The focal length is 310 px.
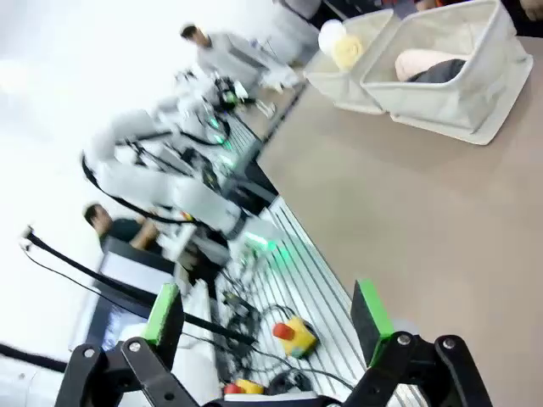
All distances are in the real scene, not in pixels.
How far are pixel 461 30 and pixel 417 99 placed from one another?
22.0cm

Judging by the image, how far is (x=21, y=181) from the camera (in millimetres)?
3086

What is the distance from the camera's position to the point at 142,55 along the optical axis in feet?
12.340

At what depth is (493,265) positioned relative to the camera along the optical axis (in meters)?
0.308

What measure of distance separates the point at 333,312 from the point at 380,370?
662 millimetres

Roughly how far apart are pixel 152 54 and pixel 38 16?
2065 mm

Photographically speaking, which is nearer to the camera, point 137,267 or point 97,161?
point 97,161

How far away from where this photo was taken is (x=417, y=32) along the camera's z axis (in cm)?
54.9

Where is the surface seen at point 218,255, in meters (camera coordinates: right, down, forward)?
(-0.451, 0.388, 2.547)

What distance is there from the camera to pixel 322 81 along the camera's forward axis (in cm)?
74.0

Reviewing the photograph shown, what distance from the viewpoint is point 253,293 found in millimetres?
1023

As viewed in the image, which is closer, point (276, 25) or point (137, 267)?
point (137, 267)

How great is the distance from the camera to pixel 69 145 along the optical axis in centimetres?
394.0

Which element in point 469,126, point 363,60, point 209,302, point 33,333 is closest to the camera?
point 469,126

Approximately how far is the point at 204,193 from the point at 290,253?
13.32 inches

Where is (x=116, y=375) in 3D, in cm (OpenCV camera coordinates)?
(-5.2, 5.6, 8.4)

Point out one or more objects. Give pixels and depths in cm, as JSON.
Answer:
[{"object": "baskets", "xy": [450, 94], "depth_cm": 35.7}]

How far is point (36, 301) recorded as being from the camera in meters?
2.197
